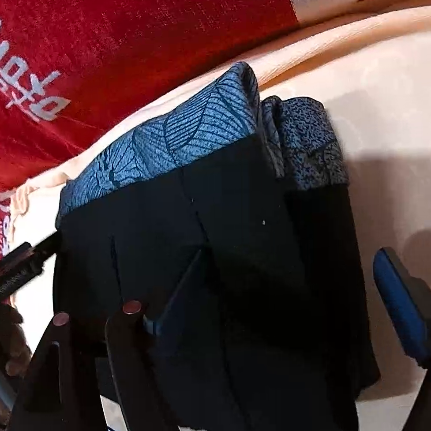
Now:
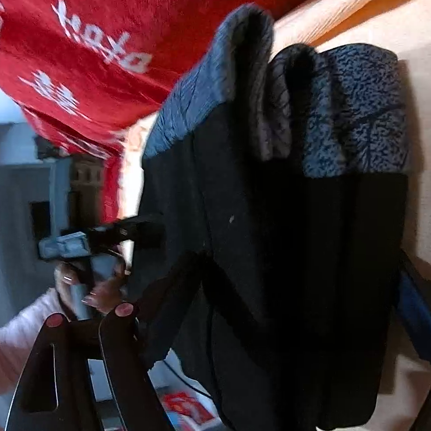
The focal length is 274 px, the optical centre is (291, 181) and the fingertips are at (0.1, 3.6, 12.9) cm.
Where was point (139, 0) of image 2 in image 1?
[89, 37]
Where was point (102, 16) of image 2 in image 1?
[36, 48]
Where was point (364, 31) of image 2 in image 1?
[287, 88]
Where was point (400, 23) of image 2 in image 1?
[316, 81]
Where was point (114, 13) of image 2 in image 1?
[51, 45]
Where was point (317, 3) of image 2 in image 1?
[254, 62]
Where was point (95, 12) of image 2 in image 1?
[30, 42]
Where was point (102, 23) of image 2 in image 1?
[32, 56]
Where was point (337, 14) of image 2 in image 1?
[271, 73]
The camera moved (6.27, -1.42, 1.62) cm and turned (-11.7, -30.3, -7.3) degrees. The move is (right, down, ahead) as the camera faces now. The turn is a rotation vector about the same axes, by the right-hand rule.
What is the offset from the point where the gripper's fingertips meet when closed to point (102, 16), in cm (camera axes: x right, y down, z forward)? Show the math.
Same point in image 1: (36, 48)
Lens distortion: too large to triangulate
Depth by eye ≈ 16.4 cm
Right of the camera ≈ -16.7 cm
Down from the camera ≈ -14.6 cm
Offset = (right, down, depth) - fingertips = (-16.7, -14.6, 16.4) - (0.1, 3.6, 12.9) = (-16.8, -18.2, 3.5) cm
Between the fingers? no
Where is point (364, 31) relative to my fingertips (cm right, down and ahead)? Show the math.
Same point in image 1: (287, 88)
Lens distortion: too large to triangulate
Depth by eye ≈ 13.6 cm
Right of the camera ≈ 4.2 cm
Down from the camera ≈ -8.7 cm
Offset = (right, down, depth) - fingertips = (4.2, -8.7, 13.6) - (0.1, 3.6, 12.9) = (4.1, -12.3, 0.7) cm
Between the fingers? no
